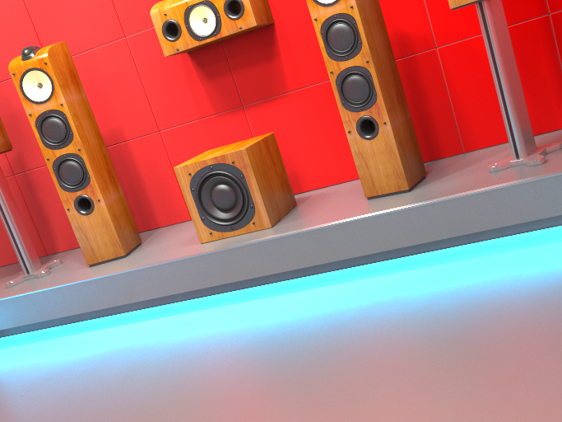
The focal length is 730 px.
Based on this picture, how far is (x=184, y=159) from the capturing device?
12.8 ft

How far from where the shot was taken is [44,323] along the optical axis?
3.76 m

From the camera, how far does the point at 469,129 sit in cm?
334

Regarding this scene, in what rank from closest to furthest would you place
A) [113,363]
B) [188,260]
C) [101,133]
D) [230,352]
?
[230,352] → [113,363] → [188,260] → [101,133]

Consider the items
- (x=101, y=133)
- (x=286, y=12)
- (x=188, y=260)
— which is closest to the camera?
(x=188, y=260)

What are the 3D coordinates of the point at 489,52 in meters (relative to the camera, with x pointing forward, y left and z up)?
(2.74, -0.79, 0.60)

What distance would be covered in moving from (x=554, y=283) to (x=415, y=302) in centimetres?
46

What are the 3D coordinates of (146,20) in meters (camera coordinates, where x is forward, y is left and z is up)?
(3.73, 0.67, 0.95)

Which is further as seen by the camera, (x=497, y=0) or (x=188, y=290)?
(x=188, y=290)

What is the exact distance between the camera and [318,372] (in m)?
2.17

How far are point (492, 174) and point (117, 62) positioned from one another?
207 centimetres

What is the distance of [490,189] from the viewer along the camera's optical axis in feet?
8.53

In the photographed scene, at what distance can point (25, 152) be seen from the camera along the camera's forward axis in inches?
166

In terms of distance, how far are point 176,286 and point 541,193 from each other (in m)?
1.56

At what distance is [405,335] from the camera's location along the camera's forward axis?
2.22 m

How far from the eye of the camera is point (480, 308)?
88.0 inches

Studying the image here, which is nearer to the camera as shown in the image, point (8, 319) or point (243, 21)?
point (243, 21)

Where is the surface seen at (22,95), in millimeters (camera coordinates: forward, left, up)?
(3428, 1177, 526)

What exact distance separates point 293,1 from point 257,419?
2124 millimetres

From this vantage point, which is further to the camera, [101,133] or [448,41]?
[101,133]

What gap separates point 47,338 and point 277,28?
6.07 feet

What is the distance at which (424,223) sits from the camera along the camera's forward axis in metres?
2.72

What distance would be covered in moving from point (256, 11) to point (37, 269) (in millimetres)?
1738
